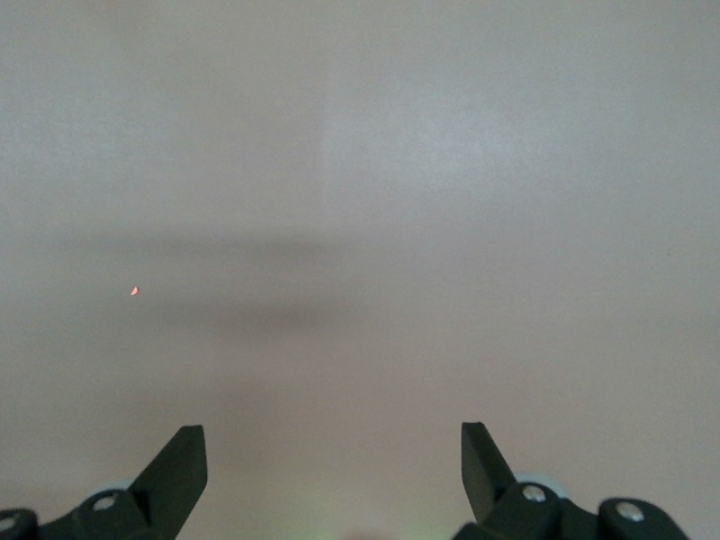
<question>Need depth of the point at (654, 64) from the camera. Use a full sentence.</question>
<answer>From the lens, the point at (654, 64) is about 0.535 m away.</answer>
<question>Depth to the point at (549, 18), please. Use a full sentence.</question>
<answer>Looking through the camera, the point at (549, 18) is about 0.529 m away.</answer>
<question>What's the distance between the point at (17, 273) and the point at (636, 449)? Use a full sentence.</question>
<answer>Taking depth into account, the point at (17, 273) and the point at (636, 449) are 0.920 m apart.</answer>
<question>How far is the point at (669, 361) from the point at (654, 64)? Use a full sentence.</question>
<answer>The vector from the point at (669, 361) to the point at (654, 64) has a length of 0.396 m.</answer>
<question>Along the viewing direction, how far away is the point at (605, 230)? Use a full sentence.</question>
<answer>The estimated depth of the point at (605, 230) from the camera is 0.574 m.</answer>
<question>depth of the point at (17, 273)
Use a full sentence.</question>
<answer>The distance between the lens and the point at (17, 273) is 0.603 m.</answer>
